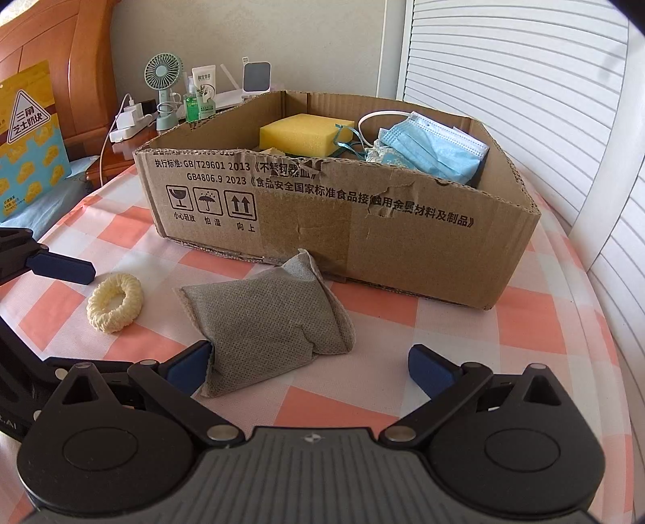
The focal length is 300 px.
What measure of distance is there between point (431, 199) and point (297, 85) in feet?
2.819

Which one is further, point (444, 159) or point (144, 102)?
point (144, 102)

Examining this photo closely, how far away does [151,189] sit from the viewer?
0.182 m

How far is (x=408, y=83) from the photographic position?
71.7 cm

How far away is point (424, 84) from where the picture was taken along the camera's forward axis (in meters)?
0.628

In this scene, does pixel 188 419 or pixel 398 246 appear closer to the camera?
pixel 188 419

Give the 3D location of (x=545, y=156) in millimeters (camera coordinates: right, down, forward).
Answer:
(331, -171, 308)

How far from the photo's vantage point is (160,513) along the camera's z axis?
0.034m

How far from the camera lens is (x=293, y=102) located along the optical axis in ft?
1.106

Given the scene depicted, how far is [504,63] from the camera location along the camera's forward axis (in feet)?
1.076

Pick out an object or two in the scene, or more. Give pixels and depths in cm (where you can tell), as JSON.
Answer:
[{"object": "grey fabric pouch", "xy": [268, 319], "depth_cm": 14.6}, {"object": "cardboard box", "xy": [403, 238], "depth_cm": 15.0}, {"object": "small fan", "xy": [163, 81], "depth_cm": 56.2}, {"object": "yellow snack bag", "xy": [30, 137]}]

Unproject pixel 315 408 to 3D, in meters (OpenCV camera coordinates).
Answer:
(0.001, 0.062, 0.131)

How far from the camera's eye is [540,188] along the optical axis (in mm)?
331

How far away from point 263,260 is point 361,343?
0.273 ft

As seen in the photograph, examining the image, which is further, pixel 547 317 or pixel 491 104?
pixel 491 104

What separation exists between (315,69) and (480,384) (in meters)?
0.939

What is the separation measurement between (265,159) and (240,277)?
0.079 meters

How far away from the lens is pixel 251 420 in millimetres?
125
